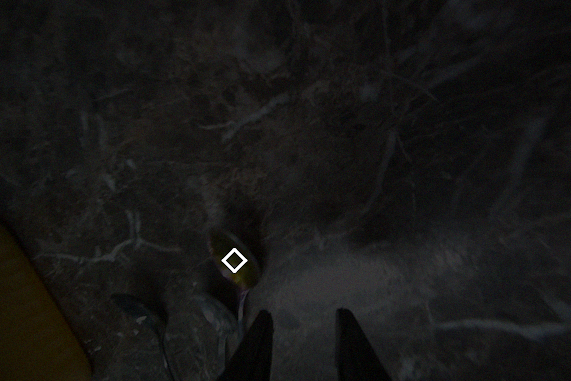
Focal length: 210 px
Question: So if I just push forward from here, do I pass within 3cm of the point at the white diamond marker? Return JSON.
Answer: {"value": false}

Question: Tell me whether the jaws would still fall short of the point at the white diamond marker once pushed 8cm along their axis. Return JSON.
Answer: {"value": false}

